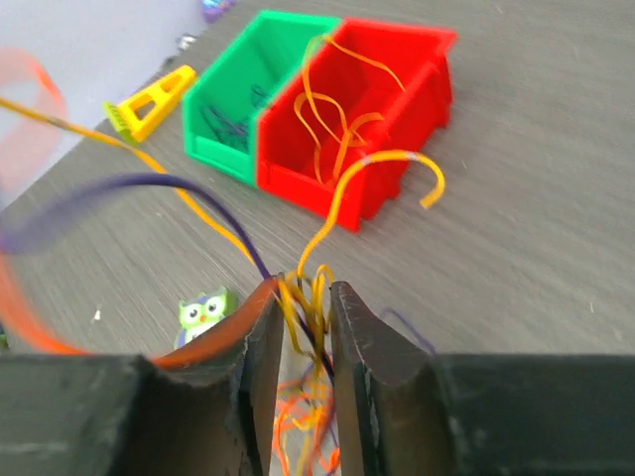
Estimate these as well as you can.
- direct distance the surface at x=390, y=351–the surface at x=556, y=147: 33.9 centimetres
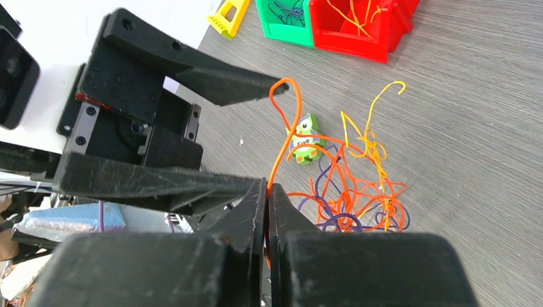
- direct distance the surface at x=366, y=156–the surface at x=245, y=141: 24.0 centimetres
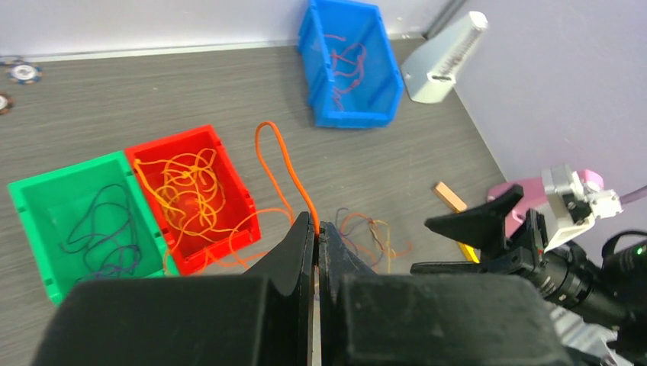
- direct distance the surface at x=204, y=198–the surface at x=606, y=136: 74.8 centimetres
